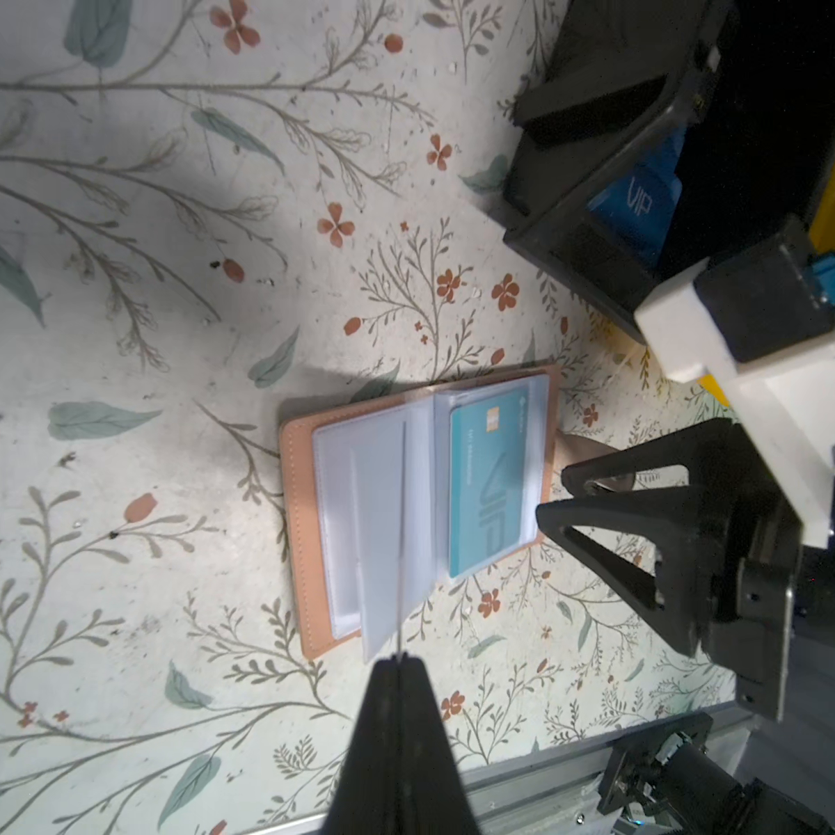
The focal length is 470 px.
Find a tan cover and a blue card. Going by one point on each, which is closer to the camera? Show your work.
Tan cover: at (294, 436), depth ≈ 18.4 cm
Blue card: at (485, 424), depth ≈ 23.1 cm
Depths: 18.4 < 23.1
Closer: tan cover
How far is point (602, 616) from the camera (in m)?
0.357
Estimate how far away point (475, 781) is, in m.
0.320
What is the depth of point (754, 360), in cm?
14.6
